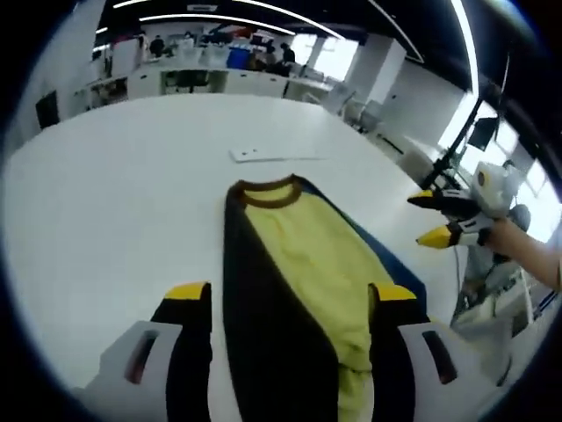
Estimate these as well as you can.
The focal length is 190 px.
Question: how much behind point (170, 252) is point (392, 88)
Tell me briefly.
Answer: Point (392, 88) sits deeper in the scene than point (170, 252), by 345.8cm.

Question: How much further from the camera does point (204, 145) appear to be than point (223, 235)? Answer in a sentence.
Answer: The depth of point (204, 145) minus the depth of point (223, 235) comes out to 14.3cm.

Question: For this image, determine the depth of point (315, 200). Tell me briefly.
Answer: The depth of point (315, 200) is 36.0cm.

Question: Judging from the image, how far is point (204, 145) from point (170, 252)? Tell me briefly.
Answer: Going straight from point (204, 145) to point (170, 252) covers 28.9cm.

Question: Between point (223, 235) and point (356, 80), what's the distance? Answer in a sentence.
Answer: The vector from point (223, 235) to point (356, 80) has a length of 474.6cm.

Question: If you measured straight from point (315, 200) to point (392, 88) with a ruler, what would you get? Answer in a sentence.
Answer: The vector from point (315, 200) to point (392, 88) has a length of 532.0cm.

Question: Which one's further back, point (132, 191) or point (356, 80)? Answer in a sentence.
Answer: Of the two, point (132, 191) and point (356, 80), the farther is point (356, 80).

